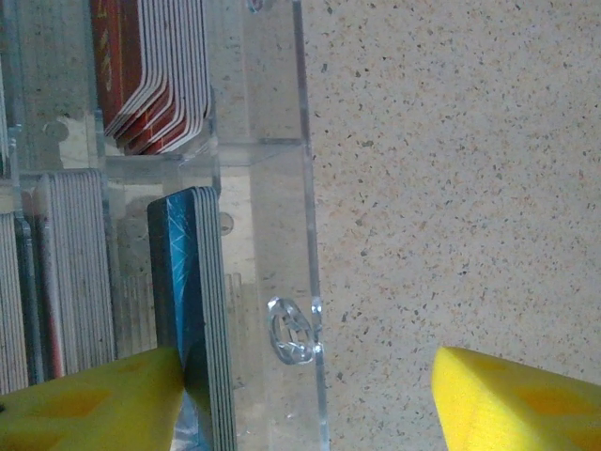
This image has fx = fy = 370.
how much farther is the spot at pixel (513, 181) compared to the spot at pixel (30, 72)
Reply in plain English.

Roughly 104 millimetres.

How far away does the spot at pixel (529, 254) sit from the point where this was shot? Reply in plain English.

It's 253 millimetres away.

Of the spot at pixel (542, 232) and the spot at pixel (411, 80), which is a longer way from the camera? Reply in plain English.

That's the spot at pixel (542, 232).

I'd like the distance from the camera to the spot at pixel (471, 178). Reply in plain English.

It's roughly 233 millimetres from the lens.

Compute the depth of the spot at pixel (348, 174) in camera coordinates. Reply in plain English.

The camera is 201 millimetres from the spot at pixel (348, 174).

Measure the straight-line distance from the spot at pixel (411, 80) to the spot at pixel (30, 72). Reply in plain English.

~189 millimetres

